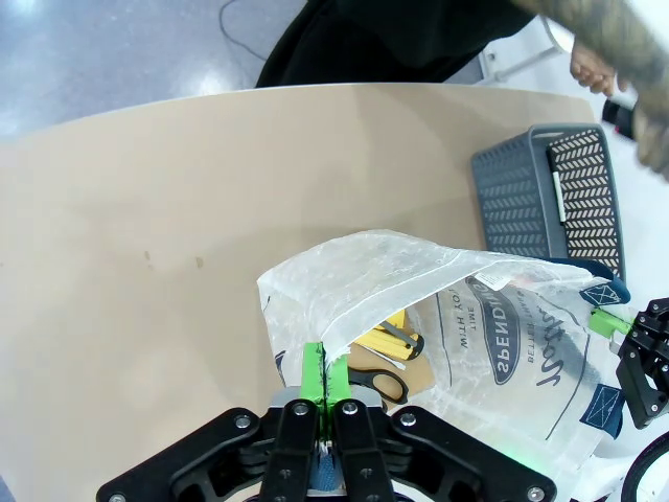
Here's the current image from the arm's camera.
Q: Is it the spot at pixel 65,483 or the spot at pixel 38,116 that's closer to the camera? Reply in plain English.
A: Of the spot at pixel 65,483 and the spot at pixel 38,116, the camera is closer to the spot at pixel 65,483.
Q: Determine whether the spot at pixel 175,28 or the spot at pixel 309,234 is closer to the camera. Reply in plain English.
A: From the camera's viewpoint, the closer of the spot at pixel 175,28 and the spot at pixel 309,234 is the spot at pixel 309,234.
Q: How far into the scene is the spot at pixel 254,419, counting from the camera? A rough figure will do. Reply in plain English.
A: The distance from the camera to the spot at pixel 254,419 is 10 cm.
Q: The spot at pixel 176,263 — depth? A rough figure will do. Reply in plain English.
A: From the look of it, the spot at pixel 176,263 is 39 cm from the camera.
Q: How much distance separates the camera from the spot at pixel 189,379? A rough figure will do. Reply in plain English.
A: From the lens, the spot at pixel 189,379 is about 40 cm away.
